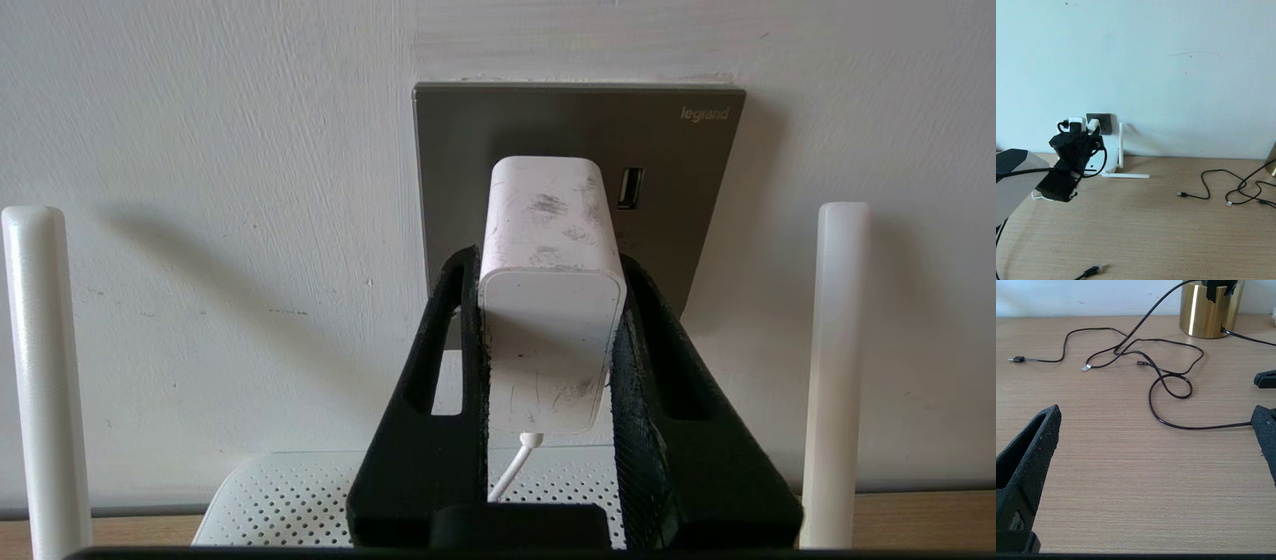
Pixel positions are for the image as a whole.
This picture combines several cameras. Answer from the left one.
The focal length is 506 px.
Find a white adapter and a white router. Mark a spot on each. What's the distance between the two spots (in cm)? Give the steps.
White adapter: pixel (549, 232), depth ≈ 10.8 cm
White router: pixel (272, 498), depth ≈ 19.5 cm
Offset across the image ≈ 13.7 cm
Depth offset = 19.5 − 10.8 = 8.7 cm
Total distance = √(offset across the image² + depth offset²) = √(13.7² + 8.7²) = 16.2 cm
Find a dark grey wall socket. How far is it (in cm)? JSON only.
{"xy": [678, 154], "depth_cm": 14.3}
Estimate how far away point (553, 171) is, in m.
0.127
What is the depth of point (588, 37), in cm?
13.2
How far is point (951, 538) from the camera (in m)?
0.214
